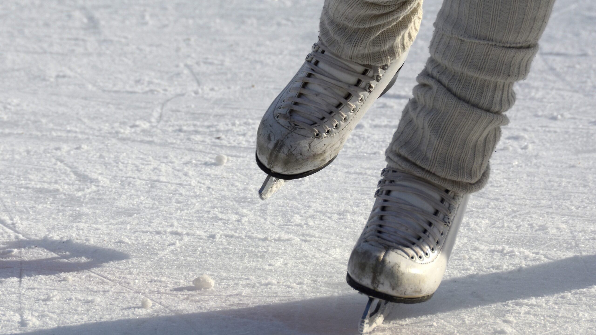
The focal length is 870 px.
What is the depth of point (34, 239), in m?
1.153
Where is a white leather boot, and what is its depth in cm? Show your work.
Location: (318, 112)
Opposite edges: (262, 169), (406, 53)
Size in the image = sqrt((406 - 262)^2 + (169 - 53)^2) = 185 px
True size: about 23.1 cm
Distance from the camera = focal length * true size / size in the image = 870 * 23.1 / 185 = 108.6 cm
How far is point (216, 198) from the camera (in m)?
1.277
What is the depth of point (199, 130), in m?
1.523
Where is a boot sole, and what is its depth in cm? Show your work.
Location: (384, 295)
Opposite edges: (347, 283), (427, 300)
Size in the image = sqrt((427 - 347)^2 + (300 - 283)^2) = 82 px
True size: about 9.0 cm
Distance from the camera = focal length * true size / size in the image = 870 * 9.0 / 82 = 95.5 cm
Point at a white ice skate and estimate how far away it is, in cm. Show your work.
Location: (404, 244)
Opposite edges: (365, 332), (431, 183)
Size in the image = sqrt((431 - 365)^2 + (332 - 183)^2) = 163 px
True size: about 18.7 cm
Distance from the camera = focal length * true size / size in the image = 870 * 18.7 / 163 = 99.8 cm
